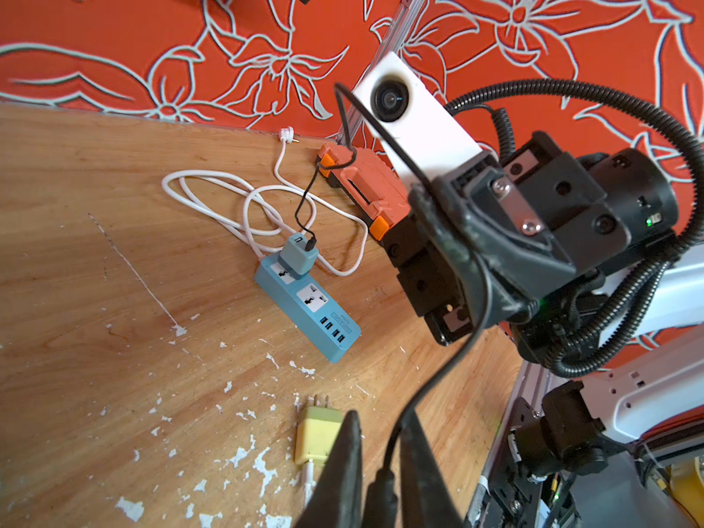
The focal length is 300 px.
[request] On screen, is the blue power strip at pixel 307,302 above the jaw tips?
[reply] Yes.
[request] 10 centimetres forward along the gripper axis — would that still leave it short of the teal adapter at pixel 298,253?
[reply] Yes.
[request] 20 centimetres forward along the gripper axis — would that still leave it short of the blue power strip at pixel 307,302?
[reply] Yes.
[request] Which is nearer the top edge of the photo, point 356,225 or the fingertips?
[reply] Point 356,225.
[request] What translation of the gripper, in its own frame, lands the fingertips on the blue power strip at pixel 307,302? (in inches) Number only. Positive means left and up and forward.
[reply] [+4, -5, +10]
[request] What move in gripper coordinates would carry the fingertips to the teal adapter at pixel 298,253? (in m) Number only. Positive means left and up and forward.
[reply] [+0.10, -0.08, +0.27]
